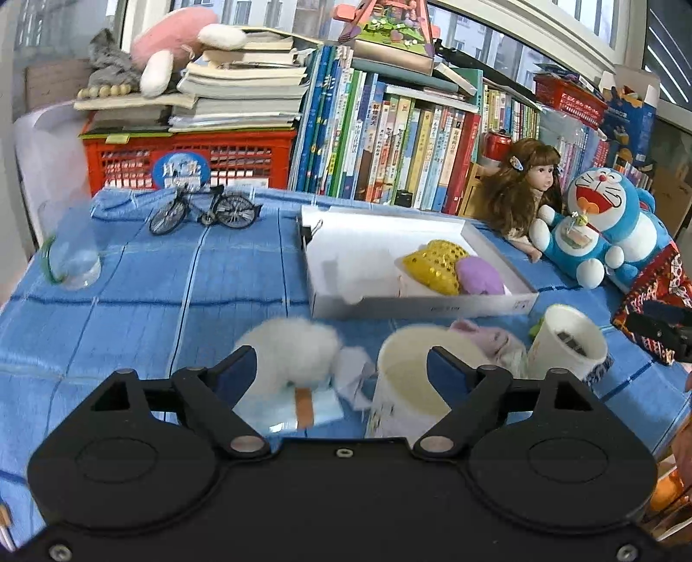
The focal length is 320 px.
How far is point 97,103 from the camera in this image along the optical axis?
0.329 metres

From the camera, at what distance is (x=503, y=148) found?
58.3cm

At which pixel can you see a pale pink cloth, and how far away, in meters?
(489,339), 0.249 meters

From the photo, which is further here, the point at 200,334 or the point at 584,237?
the point at 584,237

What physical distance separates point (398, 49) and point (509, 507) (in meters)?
0.649

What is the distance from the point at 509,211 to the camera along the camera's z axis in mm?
577

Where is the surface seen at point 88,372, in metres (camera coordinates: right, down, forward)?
(-0.224, 0.087, 0.207)

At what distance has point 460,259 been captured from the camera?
395mm

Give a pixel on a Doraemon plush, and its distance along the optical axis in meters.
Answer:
(601,225), 0.448 meters

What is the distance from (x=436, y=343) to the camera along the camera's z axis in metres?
0.201

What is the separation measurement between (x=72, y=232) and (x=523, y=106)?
87.7 centimetres

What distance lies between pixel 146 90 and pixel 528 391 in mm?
516

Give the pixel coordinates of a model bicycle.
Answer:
[203,210]

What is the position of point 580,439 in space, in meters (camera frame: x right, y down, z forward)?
(0.052, 0.037, 0.049)

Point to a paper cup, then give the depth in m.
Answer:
(410, 384), 0.172 m

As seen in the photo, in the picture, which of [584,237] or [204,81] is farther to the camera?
[584,237]

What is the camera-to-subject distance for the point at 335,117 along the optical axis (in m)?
0.508

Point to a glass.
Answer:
(71, 255)

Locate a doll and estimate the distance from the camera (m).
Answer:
(523, 185), 0.558 m

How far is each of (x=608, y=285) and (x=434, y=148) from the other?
485mm

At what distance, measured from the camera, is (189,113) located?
418mm

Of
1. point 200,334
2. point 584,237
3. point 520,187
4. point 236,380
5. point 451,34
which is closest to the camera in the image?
point 236,380

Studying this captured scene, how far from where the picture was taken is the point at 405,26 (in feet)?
1.634
